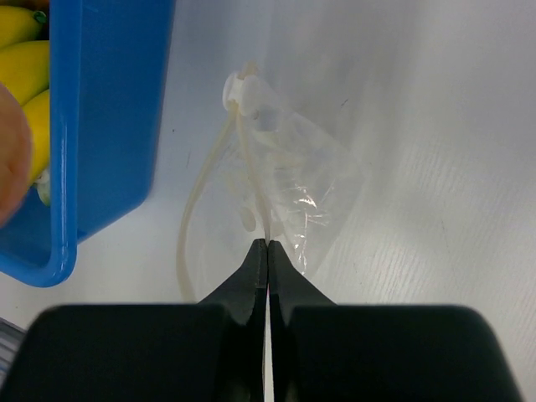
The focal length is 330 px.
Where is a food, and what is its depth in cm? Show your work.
Pixel: (23, 60)
Edges: (24, 42), (24, 103)
Span in pixels = 103 - 42 = 61 px
Real span ≈ 3.8 cm
Distance = focal length × real span / span in pixels = 330 × 3.8 / 61 = 20.6 cm
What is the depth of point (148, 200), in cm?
34.3
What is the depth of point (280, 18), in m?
0.256
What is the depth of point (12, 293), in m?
0.470
